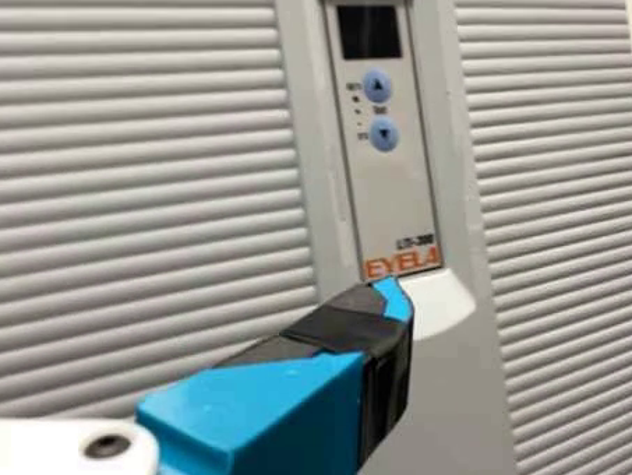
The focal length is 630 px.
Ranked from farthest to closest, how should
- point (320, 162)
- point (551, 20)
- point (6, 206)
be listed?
1. point (551, 20)
2. point (320, 162)
3. point (6, 206)

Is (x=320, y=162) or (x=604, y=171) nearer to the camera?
(x=320, y=162)

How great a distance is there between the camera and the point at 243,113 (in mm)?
221

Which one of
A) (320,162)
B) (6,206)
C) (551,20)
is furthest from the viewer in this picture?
(551,20)

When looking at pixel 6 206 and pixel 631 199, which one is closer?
pixel 6 206

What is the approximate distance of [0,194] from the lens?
0.19 m

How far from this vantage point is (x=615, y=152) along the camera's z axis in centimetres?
31.1

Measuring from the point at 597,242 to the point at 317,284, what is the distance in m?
0.15

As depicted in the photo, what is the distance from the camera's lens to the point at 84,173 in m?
0.20

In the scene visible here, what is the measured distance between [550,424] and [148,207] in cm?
20.2

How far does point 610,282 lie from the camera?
308 millimetres

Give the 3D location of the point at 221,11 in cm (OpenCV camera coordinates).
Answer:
(-3.3, -7.9, 21.7)

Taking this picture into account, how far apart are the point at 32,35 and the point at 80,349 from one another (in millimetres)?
99

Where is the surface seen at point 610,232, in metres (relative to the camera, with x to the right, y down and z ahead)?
(0.142, -0.003, 0.308)

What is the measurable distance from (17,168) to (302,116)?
0.10 metres

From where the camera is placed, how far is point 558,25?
0.960 feet

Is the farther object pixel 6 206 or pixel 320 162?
pixel 320 162

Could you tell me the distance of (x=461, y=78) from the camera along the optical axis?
263 millimetres

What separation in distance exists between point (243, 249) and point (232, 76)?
6.1 centimetres

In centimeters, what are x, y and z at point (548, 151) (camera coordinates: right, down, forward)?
(10.6, -3.9, 28.9)

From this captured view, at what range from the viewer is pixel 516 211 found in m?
0.28

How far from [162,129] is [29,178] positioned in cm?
4.4

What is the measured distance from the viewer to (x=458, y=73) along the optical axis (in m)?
0.26
